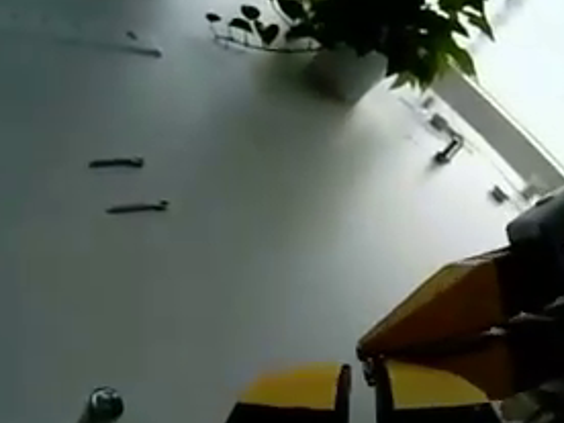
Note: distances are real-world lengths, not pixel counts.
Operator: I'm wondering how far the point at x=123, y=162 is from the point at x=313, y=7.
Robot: approximately 0.54 m
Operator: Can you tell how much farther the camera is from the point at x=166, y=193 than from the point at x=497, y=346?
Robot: approximately 0.23 m
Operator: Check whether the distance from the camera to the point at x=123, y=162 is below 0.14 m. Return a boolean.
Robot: false
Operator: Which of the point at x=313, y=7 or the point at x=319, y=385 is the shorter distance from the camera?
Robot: the point at x=319, y=385
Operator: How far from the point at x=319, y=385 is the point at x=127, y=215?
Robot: approximately 0.25 m
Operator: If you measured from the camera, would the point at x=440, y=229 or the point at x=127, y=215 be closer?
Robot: the point at x=127, y=215
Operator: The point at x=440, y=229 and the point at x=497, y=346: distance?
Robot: approximately 0.58 m
